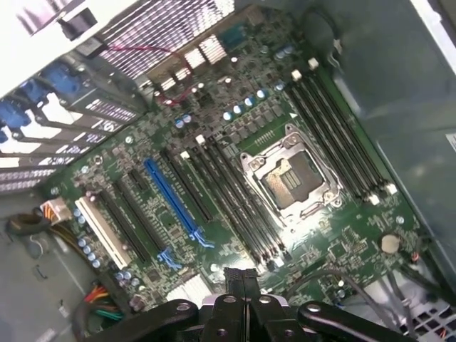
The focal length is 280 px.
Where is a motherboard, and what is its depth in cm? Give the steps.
Pixel: (254, 170)
Edge pixels: (115, 278), (352, 113)
Apparent size = √((352 - 115)² + (278 - 113)²) = 289 px
Physical size ≈ 31.0 cm
Depth = focal length × physical size / apparent size = 280 × 31.0 / 289 = 30.0 cm
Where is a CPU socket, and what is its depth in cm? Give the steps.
Pixel: (290, 176)
Edge pixels: (271, 145), (314, 212)
Apparent size = √((314 - 271)² + (212 - 145)²) = 80 px
Physical size ≈ 8.5 cm
Depth = focal length × physical size / apparent size = 280 × 8.5 / 80 = 29.8 cm
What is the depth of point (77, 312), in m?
0.254
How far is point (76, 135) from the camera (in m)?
0.245
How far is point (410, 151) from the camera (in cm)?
24.5
